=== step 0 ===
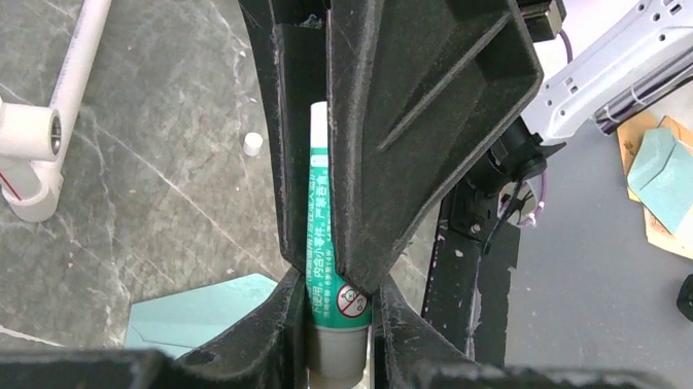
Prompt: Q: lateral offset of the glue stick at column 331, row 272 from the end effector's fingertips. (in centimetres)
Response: left: 0.2 centimetres

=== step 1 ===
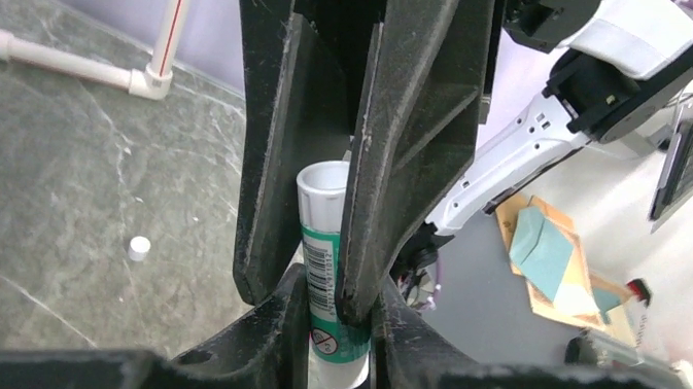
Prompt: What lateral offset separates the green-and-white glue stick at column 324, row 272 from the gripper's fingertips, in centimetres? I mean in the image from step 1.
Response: left: 0.4 centimetres

